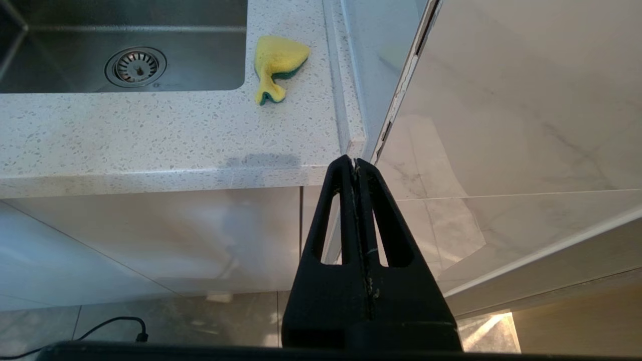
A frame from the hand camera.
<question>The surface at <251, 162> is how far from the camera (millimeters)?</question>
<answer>Roughly 303 mm.</answer>
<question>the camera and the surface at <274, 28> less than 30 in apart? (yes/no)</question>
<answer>yes</answer>
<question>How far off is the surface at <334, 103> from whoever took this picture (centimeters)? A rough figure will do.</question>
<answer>34 cm.</answer>
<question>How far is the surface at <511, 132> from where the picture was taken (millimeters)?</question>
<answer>Roughly 233 mm.</answer>
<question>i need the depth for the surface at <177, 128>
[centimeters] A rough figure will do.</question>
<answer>Roughly 32 cm from the viewpoint.</answer>
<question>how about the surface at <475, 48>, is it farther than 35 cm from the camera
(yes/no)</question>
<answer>no</answer>
